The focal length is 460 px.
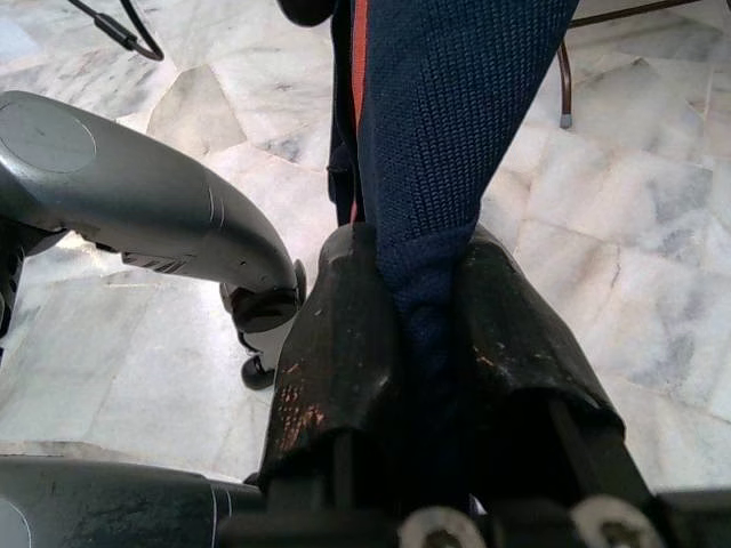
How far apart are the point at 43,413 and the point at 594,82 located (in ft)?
4.676

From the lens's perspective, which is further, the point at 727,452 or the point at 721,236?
the point at 721,236

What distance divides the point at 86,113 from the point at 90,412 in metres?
0.779

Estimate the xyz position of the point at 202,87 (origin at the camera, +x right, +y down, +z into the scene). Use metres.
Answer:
(-0.436, -0.482, 1.236)

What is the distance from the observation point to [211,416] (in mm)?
852

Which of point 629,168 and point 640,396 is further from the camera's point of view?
point 629,168

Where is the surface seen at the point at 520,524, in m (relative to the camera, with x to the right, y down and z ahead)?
(0.026, 0.043, 0.077)

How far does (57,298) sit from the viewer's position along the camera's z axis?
100.4cm

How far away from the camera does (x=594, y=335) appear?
2.808 ft

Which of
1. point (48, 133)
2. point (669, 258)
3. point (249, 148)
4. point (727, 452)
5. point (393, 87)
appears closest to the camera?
point (393, 87)

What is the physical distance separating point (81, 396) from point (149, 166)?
78.5 cm

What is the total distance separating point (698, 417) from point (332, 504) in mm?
927

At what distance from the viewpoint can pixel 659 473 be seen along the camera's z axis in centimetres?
74.5

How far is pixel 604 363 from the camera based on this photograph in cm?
83.1

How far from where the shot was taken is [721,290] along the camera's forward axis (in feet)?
2.882

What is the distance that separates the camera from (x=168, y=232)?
32.9cm

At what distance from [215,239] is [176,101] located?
1.030 m

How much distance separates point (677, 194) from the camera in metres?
0.978

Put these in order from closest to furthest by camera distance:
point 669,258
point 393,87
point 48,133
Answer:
1. point 393,87
2. point 48,133
3. point 669,258

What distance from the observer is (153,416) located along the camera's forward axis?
865 millimetres

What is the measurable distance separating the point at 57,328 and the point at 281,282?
75.8cm

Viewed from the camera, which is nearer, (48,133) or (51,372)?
(48,133)

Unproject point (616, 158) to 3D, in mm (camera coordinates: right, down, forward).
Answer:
(562, -244, 1030)
